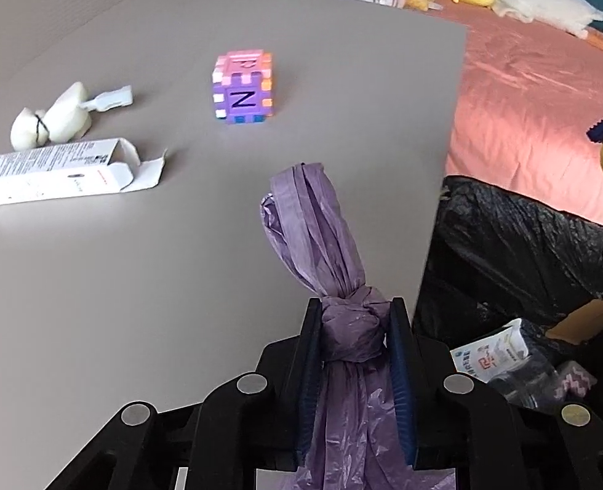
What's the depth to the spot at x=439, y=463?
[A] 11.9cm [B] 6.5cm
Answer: B
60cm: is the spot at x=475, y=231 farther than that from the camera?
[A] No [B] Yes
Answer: A
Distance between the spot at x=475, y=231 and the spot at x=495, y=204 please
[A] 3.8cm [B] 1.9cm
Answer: A
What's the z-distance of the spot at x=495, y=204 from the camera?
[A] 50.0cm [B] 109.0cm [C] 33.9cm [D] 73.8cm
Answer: C
